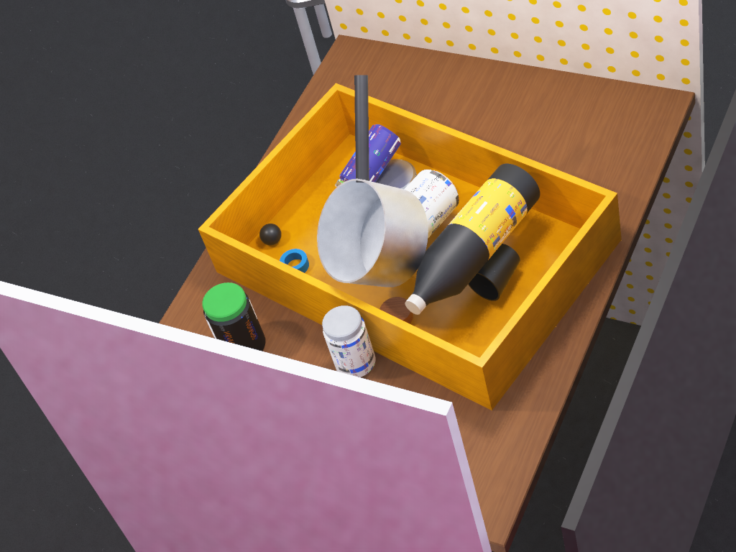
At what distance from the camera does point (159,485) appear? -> 2.34 meters
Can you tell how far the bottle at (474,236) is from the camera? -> 2.33 meters
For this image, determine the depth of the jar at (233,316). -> 2.35 meters
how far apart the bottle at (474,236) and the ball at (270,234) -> 0.42 meters
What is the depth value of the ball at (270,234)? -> 2.57 meters
